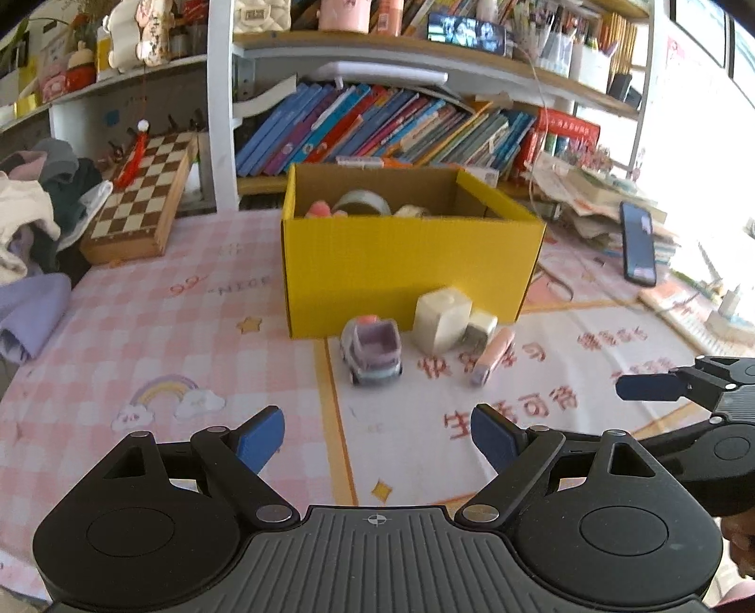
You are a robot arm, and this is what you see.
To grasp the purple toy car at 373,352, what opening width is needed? 4.7 cm
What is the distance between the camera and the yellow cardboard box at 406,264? 29.3 cm
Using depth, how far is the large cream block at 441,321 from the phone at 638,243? 48.7 cm
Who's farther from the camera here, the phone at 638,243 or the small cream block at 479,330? the phone
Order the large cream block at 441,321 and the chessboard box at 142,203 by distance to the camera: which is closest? the large cream block
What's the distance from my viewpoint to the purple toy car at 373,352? 27.7 cm
